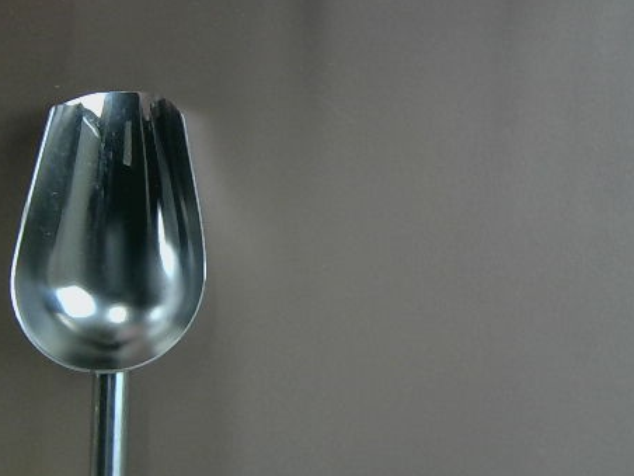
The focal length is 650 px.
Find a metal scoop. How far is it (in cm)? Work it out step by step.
Position in the image: (108, 236)
Edge pixels: (11, 300), (180, 339)
Apparent span = sqrt((180 - 11)^2 + (339 - 300)^2) = 173 px
Physical span ≈ 8.7 cm
Distance from the camera = focal length * physical span / apparent span = 650 * 8.7 / 173 = 32.7 cm
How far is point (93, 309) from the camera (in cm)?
34.2
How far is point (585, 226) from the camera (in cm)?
38.2
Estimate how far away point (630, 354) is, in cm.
39.2
